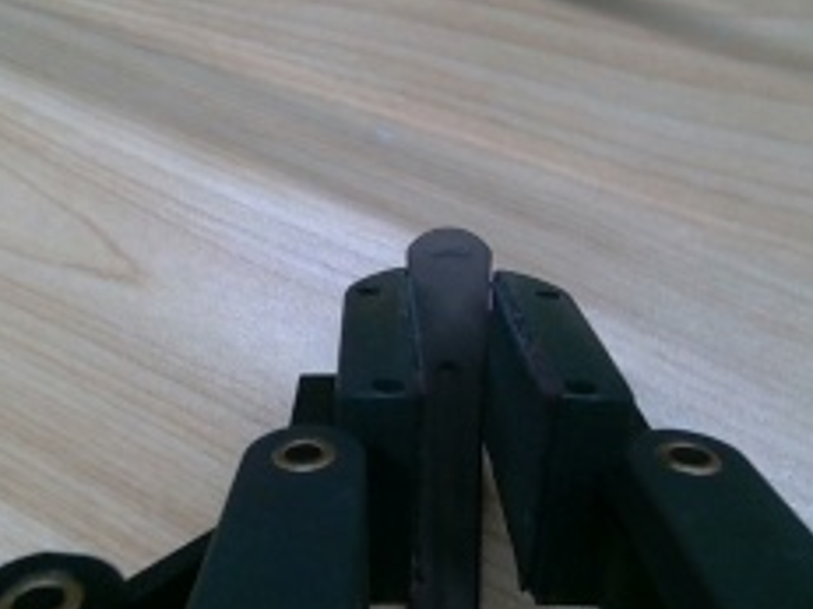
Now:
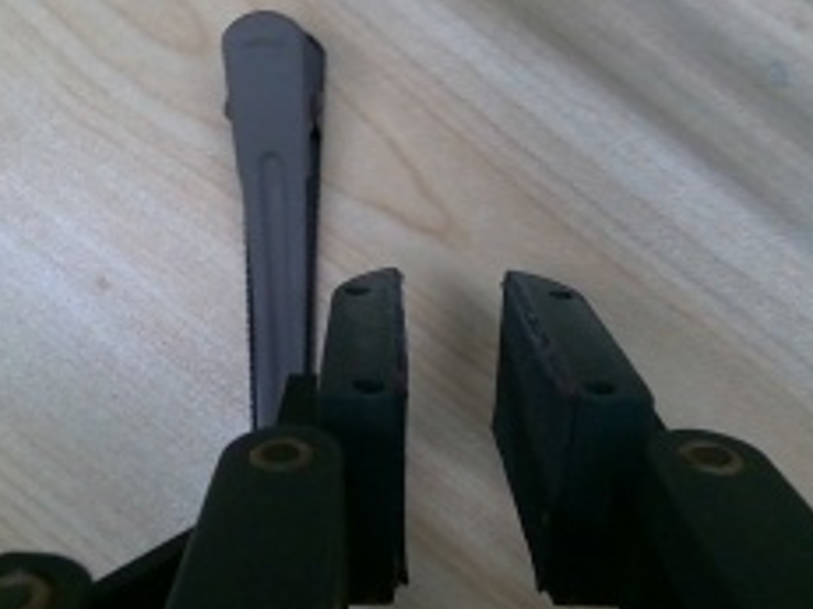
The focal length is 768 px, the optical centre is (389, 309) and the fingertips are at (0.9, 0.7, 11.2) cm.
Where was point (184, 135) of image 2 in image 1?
out of view
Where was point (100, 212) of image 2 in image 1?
out of view
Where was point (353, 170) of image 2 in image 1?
[54, 245]
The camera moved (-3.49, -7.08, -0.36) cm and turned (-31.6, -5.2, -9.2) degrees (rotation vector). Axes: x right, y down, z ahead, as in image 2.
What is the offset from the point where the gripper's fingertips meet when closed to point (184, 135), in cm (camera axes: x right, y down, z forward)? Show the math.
In image 1: out of view, so can't triangulate
Estimated depth ≈ 12.0 cm
Right of the camera = (x - centre x) × depth / focal length = (184 - 389) × 12.0 / 768 = -3.2 cm
Down from the camera = (y - centre y) × depth / focal length = (135 - 309) × 12.0 / 768 = -2.7 cm
From the fingertips = (right, down, depth) - fingertips = (-3.2, -2.7, 12.0) - (0.9, 0.7, 11.2) = (-4.1, -3.4, 0.8) cm
Between the fingers? no
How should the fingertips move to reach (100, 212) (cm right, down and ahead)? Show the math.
In image 1: out of view, so can't triangulate
Estimated depth ≈ 12.2 cm
Right of the camera = (x - centre x) × depth / focal length = (100 - 389) × 12.2 / 768 = -4.6 cm
Down from the camera = (y - centre y) × depth / focal length = (212 - 309) × 12.2 / 768 = -1.5 cm
From the fingertips = (right, down, depth) - fingertips = (-4.6, -1.5, 12.2) - (0.9, 0.7, 11.2) = (-5.5, -2.2, 1.0) cm
Between the fingers? no
